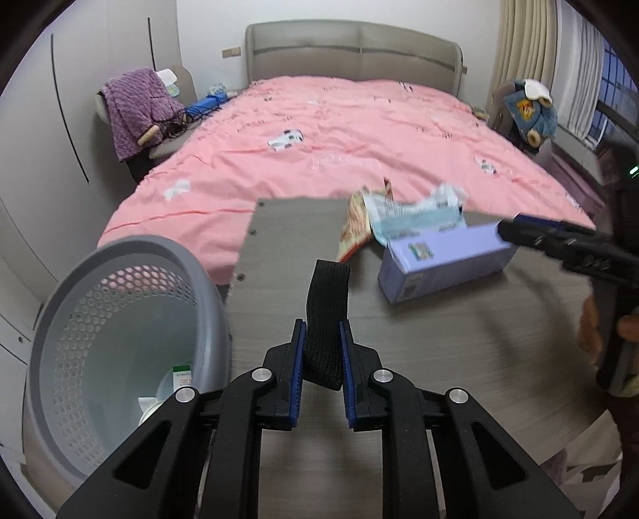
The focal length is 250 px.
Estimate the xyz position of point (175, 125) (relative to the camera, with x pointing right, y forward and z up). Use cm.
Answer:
(-75.6, 94.7, 76.8)

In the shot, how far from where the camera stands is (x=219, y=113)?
36.90 inches

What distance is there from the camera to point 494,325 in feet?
0.587

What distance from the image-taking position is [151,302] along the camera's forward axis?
10.47 inches

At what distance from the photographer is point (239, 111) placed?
861 millimetres

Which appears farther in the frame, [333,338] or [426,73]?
[426,73]

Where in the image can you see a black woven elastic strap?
(326, 315)

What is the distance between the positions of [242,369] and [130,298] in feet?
0.714

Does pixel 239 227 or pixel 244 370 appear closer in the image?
pixel 244 370

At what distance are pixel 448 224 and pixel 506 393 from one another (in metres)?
0.166

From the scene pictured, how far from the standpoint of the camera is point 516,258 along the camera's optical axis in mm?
230

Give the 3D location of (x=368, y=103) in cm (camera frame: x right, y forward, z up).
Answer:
(21.6, 90.1, 75.8)

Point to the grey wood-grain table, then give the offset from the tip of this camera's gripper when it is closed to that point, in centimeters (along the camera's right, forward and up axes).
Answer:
[459, 351], offset (11.2, 3.6, -2.9)

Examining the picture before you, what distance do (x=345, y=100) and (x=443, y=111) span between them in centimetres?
58.1

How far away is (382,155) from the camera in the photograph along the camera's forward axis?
499mm

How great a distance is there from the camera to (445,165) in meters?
0.481

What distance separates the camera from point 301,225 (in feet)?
0.826

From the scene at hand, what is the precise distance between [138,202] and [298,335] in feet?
1.923

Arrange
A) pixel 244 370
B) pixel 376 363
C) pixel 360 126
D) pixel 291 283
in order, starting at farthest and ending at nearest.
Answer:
pixel 360 126
pixel 291 283
pixel 244 370
pixel 376 363
